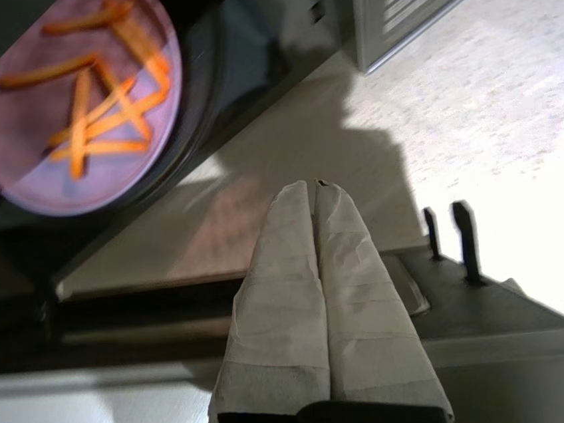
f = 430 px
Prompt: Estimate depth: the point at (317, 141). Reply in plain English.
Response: Somewhere near 376 millimeters.

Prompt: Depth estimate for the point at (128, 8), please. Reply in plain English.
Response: Roughly 343 millimeters.

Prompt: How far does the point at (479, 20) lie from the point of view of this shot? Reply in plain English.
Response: I'd estimate 342 millimeters.

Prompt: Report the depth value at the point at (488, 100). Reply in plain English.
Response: It's about 345 millimeters away.

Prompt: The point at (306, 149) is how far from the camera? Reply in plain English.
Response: Roughly 379 millimeters.

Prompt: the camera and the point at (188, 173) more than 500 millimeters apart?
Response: No

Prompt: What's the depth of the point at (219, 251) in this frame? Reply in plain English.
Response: Roughly 400 millimeters from the viewpoint.

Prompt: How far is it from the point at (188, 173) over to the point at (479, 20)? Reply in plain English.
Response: Around 275 millimeters, point to point.

